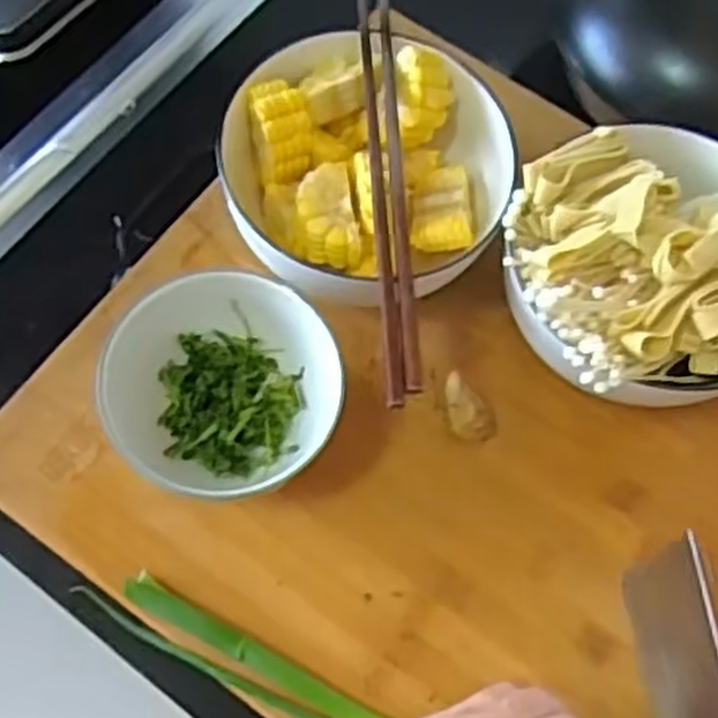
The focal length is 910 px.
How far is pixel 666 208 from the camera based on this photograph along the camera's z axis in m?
0.439

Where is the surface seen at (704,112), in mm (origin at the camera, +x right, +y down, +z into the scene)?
(194, -138, 525)

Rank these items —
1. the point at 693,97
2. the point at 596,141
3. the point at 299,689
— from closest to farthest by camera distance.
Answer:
the point at 299,689 → the point at 596,141 → the point at 693,97

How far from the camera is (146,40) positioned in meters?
0.594

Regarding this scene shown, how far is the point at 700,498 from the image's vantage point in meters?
0.482

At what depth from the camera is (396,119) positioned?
0.464m

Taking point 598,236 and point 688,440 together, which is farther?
point 688,440

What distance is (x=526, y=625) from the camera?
0.452 m

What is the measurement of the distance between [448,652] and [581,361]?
6.14 inches

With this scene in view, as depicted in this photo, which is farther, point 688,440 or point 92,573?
point 688,440

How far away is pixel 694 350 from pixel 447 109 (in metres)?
0.178

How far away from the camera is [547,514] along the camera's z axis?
470mm

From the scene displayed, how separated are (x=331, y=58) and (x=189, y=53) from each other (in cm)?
15.1

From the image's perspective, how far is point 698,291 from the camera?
42.5 centimetres

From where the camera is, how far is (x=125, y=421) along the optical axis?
16.75 inches

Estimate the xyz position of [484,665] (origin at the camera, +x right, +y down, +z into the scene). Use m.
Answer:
(0.061, 0.150, 0.445)

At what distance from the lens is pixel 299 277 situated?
0.456 m

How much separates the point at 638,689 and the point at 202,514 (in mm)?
229

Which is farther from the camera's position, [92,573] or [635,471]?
[635,471]

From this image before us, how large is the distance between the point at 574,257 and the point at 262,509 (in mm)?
198

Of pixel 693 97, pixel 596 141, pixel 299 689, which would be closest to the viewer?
pixel 299 689

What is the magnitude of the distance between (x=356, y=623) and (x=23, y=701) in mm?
1045

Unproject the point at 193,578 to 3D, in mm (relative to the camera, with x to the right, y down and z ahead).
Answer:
(-83, 110, 449)
